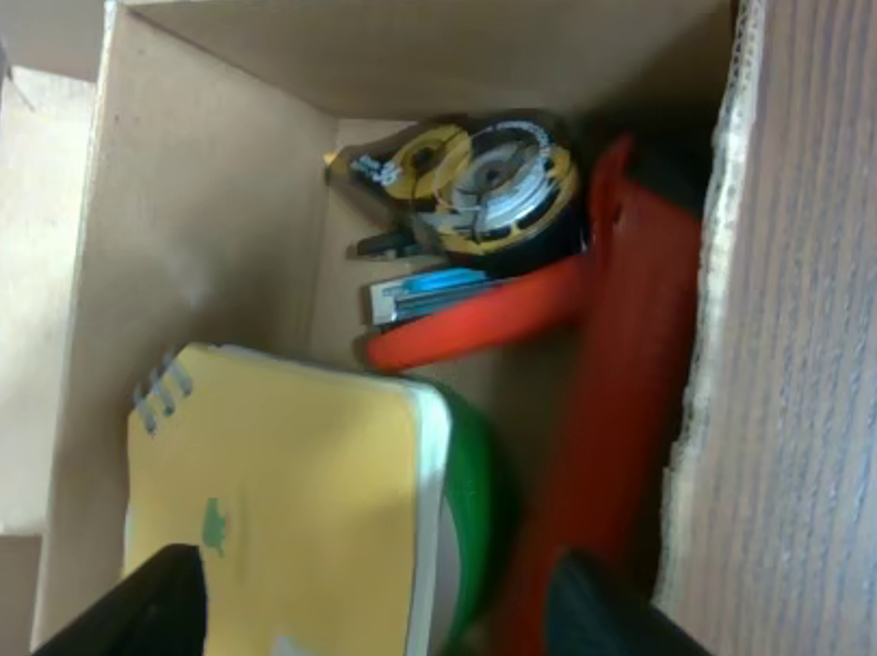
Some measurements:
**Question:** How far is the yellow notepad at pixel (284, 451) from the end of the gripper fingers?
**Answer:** Distance is 5.1cm.

